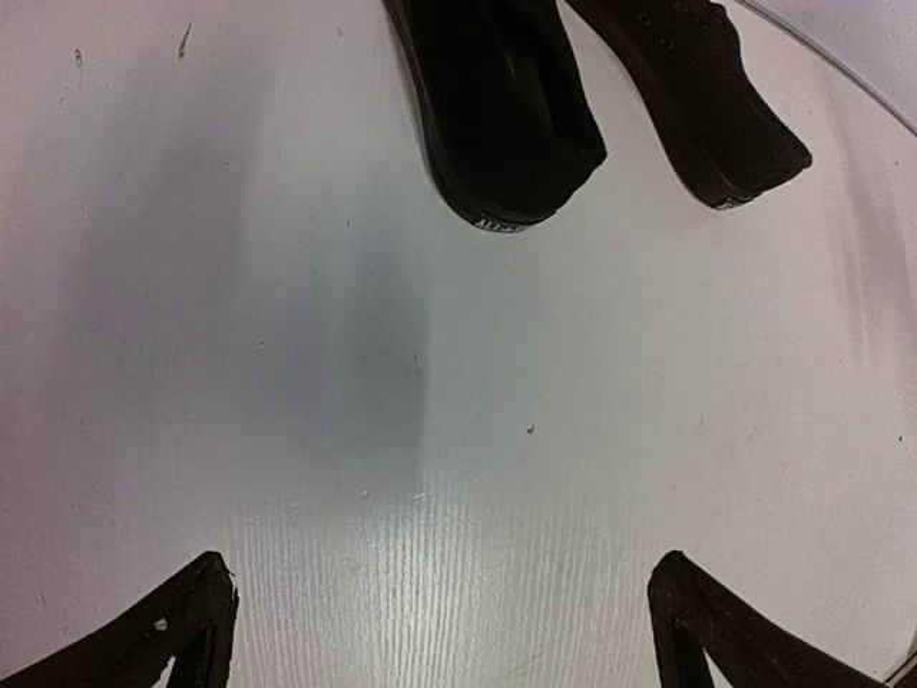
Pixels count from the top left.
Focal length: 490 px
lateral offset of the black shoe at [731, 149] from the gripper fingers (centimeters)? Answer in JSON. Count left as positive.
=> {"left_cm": -16.7}
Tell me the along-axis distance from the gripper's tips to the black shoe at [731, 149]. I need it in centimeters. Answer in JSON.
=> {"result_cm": 20.2}
